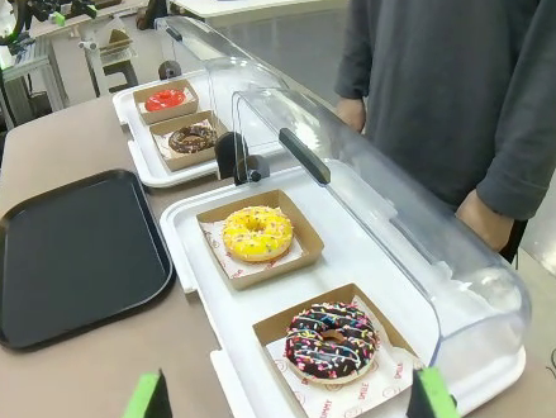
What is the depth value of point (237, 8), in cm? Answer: 183.4 centimetres
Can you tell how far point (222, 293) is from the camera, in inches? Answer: 21.3 inches
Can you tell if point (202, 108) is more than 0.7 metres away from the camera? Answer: yes
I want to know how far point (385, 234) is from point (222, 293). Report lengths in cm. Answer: 25.9 centimetres
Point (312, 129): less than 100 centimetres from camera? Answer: yes
